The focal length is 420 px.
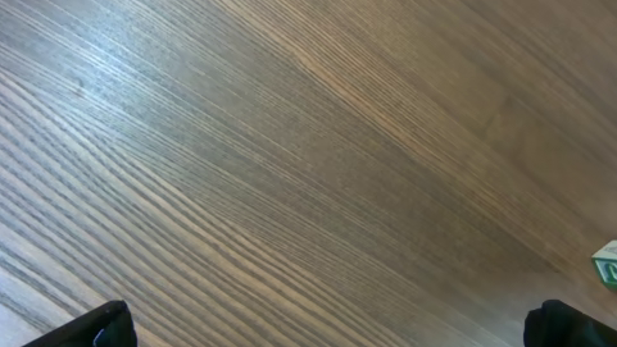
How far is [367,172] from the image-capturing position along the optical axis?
315 mm

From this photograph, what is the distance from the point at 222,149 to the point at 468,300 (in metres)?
0.223

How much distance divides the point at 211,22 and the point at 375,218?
0.608 ft

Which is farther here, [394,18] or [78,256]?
[394,18]

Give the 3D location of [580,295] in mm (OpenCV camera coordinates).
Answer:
(238, 107, 345)

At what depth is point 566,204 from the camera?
35.2 cm

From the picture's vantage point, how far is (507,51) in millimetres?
355

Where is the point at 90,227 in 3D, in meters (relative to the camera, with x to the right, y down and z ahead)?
(-0.136, 0.034, 0.270)

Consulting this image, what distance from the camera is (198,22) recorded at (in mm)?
299

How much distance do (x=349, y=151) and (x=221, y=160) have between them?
9.4 centimetres

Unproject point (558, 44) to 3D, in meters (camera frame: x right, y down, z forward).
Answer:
(0.232, -0.120, 0.369)

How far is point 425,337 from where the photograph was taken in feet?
1.019

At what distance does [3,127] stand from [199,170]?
11.8 centimetres

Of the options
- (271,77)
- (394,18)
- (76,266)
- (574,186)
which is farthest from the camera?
(574,186)

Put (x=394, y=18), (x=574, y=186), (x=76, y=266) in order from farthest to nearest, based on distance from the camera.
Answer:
1. (x=574, y=186)
2. (x=394, y=18)
3. (x=76, y=266)

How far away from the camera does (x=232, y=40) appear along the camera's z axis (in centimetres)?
30.3

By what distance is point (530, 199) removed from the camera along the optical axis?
1.130 feet

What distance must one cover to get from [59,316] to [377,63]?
0.277 m

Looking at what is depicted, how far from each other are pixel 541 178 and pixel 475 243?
0.293 feet

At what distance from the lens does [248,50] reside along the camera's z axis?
30.4cm

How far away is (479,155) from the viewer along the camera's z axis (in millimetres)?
338

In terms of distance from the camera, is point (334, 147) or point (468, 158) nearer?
point (334, 147)

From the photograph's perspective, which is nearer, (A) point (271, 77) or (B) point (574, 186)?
(A) point (271, 77)
